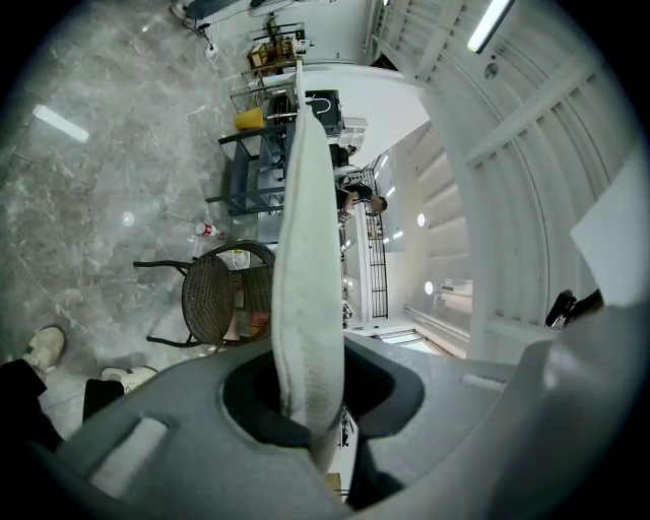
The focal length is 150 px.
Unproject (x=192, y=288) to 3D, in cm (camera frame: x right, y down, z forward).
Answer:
(-51.8, 12.4, 49.7)

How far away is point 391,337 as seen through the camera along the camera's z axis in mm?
5262

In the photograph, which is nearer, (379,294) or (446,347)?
(446,347)

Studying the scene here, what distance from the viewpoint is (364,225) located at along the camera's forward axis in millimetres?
7249

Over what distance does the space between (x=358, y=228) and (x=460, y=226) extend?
14.435ft

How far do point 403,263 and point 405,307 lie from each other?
210.8 cm

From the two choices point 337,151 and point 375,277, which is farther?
point 375,277

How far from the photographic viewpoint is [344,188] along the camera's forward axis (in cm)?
183.4

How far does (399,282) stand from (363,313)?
227.3 centimetres

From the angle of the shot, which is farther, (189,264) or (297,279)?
(189,264)

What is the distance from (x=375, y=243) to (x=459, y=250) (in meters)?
3.675

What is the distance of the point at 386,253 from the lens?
23.167 ft

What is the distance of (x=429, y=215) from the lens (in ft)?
20.261

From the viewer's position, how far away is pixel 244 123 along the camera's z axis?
1331 mm

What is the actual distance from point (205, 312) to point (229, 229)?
1037 mm

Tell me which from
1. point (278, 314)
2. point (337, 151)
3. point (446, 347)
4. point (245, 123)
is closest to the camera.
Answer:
point (278, 314)

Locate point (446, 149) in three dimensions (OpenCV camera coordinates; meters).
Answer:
(4.629, -4.058, 4.085)

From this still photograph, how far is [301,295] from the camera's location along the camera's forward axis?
0.255ft

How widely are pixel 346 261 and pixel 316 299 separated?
8445 millimetres

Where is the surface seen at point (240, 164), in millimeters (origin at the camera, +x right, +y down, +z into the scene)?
(-782, -892, 1218)

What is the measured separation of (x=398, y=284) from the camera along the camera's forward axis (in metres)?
6.821

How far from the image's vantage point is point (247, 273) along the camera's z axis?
0.850 metres

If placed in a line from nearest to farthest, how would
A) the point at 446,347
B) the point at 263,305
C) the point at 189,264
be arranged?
the point at 189,264, the point at 263,305, the point at 446,347
